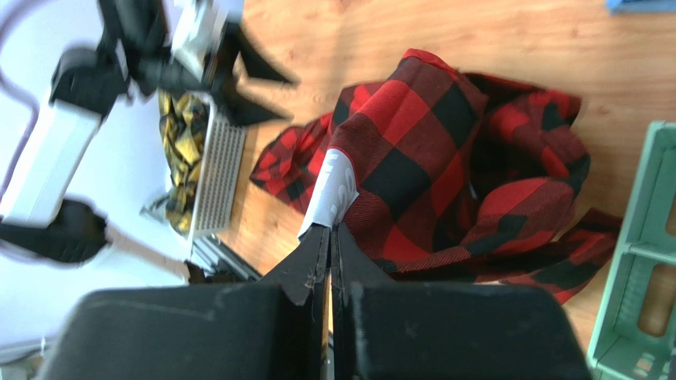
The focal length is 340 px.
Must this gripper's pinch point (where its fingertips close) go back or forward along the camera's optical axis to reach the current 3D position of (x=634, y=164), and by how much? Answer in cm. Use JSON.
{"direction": "forward", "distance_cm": 13.6}

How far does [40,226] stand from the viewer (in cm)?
45.3

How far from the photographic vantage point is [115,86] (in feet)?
1.305

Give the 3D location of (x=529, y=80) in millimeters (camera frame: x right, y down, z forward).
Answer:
(204, -113, 353)

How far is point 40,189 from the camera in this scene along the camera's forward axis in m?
0.432

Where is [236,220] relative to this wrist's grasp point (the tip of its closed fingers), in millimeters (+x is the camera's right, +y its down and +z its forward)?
(-235, 60, 680)

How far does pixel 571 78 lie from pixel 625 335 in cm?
23.2

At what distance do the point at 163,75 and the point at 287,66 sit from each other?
0.338m

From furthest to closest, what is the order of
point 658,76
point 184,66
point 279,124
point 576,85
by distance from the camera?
point 279,124
point 184,66
point 576,85
point 658,76

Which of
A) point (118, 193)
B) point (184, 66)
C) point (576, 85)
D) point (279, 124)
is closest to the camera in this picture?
point (576, 85)

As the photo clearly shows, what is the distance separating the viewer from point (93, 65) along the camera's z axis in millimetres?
378

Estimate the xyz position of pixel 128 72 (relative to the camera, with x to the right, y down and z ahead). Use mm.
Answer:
(-245, -140, 403)

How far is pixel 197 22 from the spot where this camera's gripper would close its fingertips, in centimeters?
29.7

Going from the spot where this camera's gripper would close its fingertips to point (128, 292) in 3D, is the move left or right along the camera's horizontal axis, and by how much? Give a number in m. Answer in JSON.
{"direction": "left", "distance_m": 0.020}

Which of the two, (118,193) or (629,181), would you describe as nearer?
(629,181)

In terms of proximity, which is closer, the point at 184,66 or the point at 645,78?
the point at 645,78

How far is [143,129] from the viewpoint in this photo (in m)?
0.879

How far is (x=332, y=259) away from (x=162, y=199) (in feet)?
3.077

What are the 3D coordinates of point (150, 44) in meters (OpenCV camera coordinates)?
(-0.217, -0.171, 0.399)

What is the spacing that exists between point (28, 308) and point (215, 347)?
1.103 metres

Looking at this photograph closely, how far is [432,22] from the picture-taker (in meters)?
0.449

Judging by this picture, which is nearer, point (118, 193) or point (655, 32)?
point (655, 32)

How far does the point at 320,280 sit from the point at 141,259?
24.09 inches

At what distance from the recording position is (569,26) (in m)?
0.329

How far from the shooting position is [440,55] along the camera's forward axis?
0.437 metres

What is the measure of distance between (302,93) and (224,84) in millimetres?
283

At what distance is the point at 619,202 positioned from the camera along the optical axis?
0.291m
